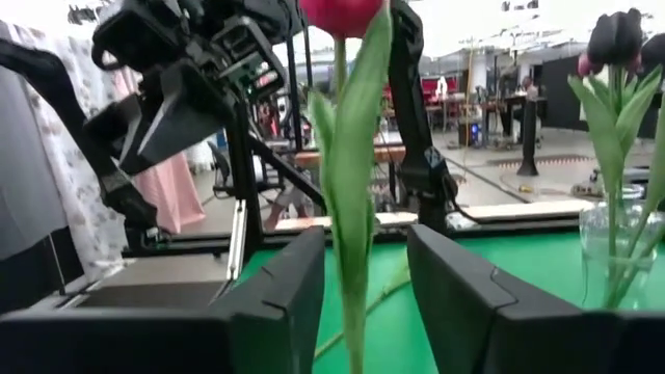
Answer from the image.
In this camera frame, the fingers aim at the pink-red tulip at (351, 208) once they move up.
For the fingers to line up with the pink-red tulip at (351, 208), the hand should shift 0.4 cm to the left.
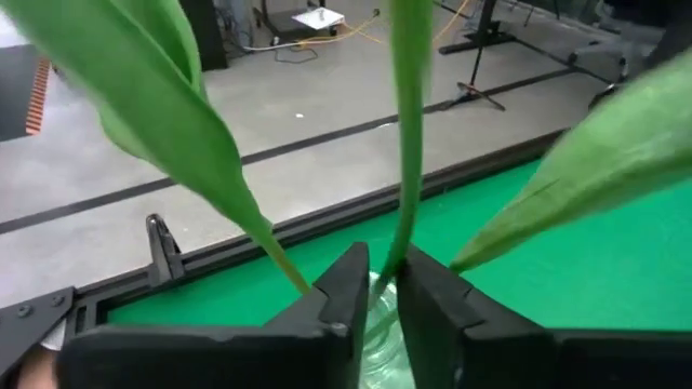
In this camera frame, the fingers aim at the leaves at (174, 98) once they move up.
For the fingers to line up with the leaves at (174, 98), the hand should shift 4.4 cm to the left.
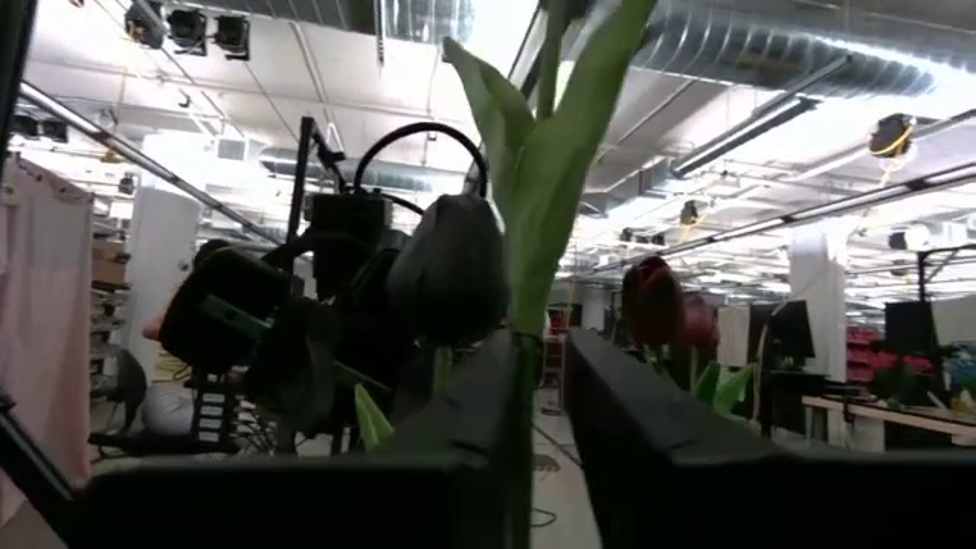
For the fingers to line up with the dark tulip at (446, 266), the hand should shift 2.2 cm to the left.
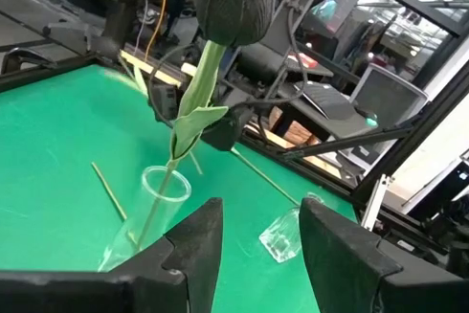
For the fingers to line up with the near-black tulip at (229, 11), the hand should shift 1.1 cm to the left.
